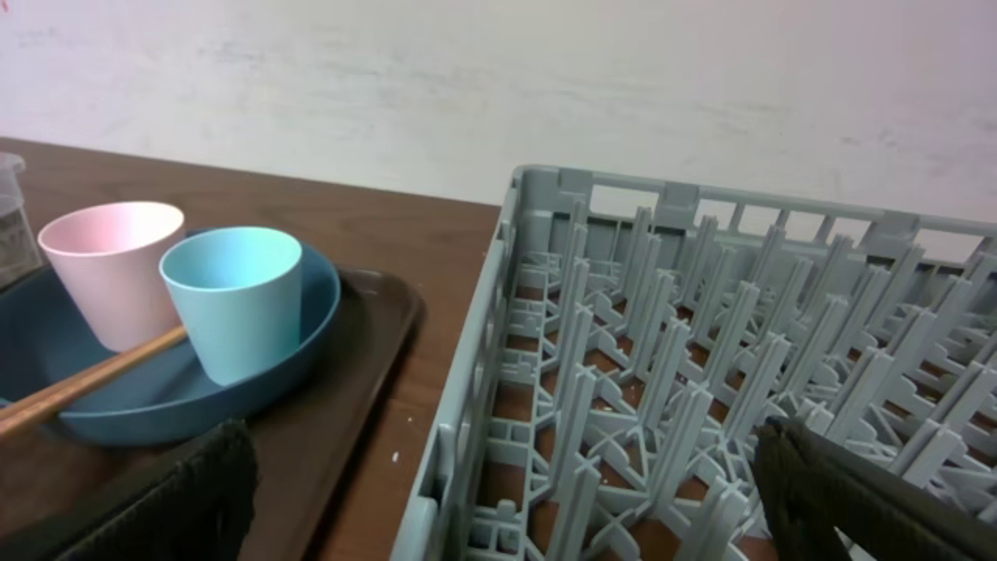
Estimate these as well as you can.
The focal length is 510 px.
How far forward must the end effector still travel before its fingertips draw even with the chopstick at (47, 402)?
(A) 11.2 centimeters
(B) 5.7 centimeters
A
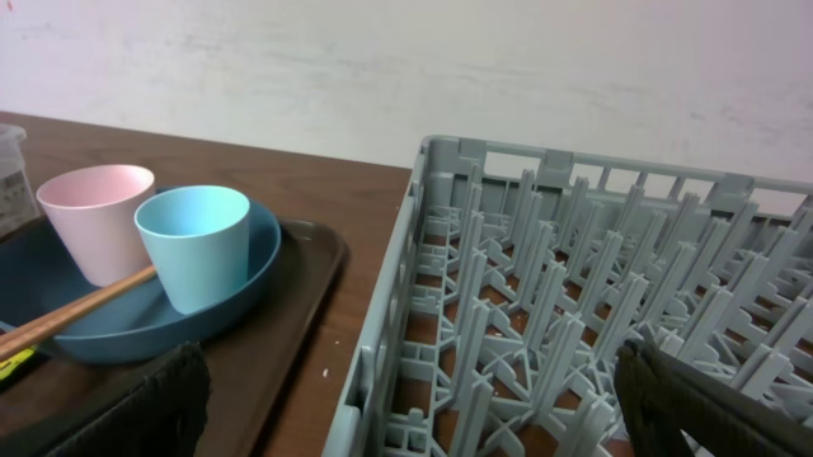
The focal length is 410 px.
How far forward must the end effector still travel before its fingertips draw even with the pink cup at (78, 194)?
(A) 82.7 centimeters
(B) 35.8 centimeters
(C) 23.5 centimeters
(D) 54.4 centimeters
C
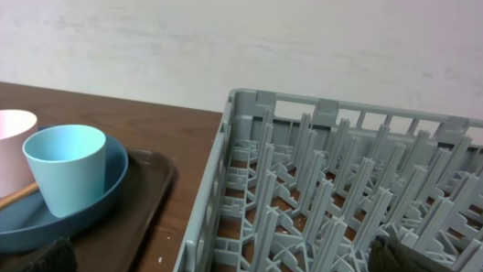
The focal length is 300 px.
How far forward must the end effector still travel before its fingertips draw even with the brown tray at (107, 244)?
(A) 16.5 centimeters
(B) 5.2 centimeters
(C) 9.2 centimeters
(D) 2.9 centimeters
A
